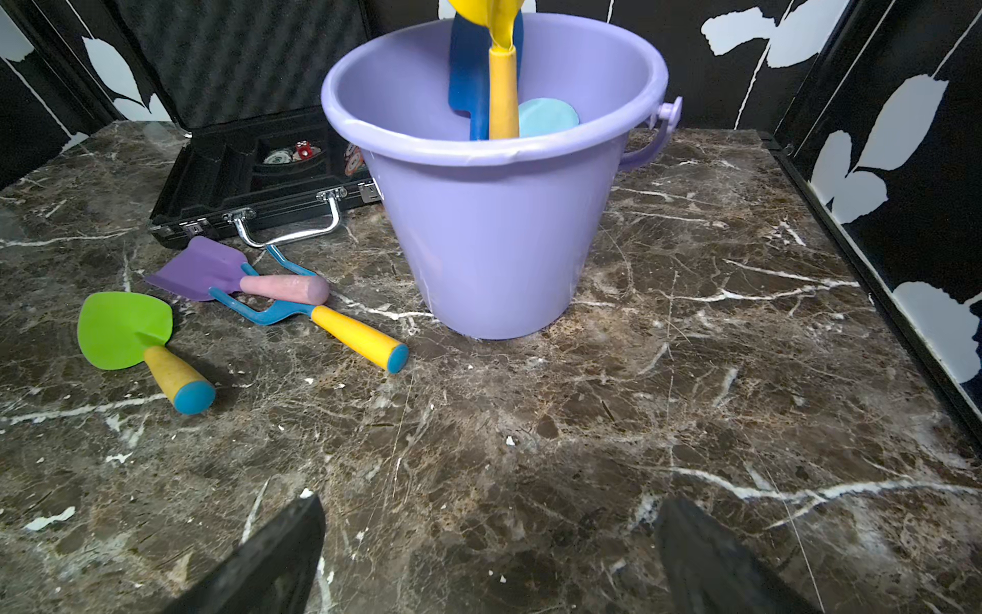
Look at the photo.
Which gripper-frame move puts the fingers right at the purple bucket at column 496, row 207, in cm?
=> Right 0.4 centimetres, then up 5.3 centimetres, then forward 12.7 centimetres
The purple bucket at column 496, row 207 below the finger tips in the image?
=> No
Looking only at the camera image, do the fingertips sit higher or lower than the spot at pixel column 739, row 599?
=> Higher
